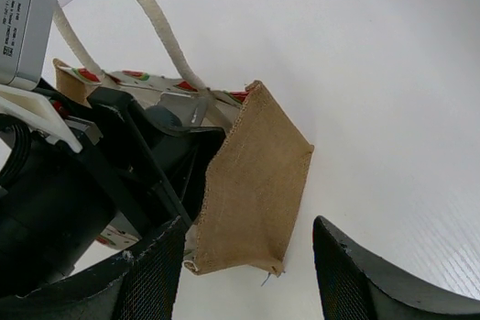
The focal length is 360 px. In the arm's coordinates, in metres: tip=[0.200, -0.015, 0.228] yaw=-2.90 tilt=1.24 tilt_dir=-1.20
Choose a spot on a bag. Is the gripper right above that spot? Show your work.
Bag: at (254, 183)
Going straight down, the gripper lands at: (332, 267)
Error right in the picture ≈ -0.041 m
Error up in the picture ≈ 0.056 m
Picture right, in the arm's axes = (cos(yaw), sin(yaw)) = (cos(-2.90), sin(-2.90)) = (-0.971, -0.239)
Picture up, in the arm's axes = (-sin(yaw), cos(yaw)) = (0.239, -0.971)
Move = error right × picture right + error up × picture up = -0.041 × (-0.971, -0.239) + 0.056 × (0.239, -0.971) = (0.053, -0.045) m
New position = tip + move = (0.200, -0.015) + (0.053, -0.045) = (0.253, -0.060) m
Distance to move = √(0.053² + (-0.045)²) = 0.070 m
Lined up (within 0.02 m)? 0.070 ≥ 0.02, so no
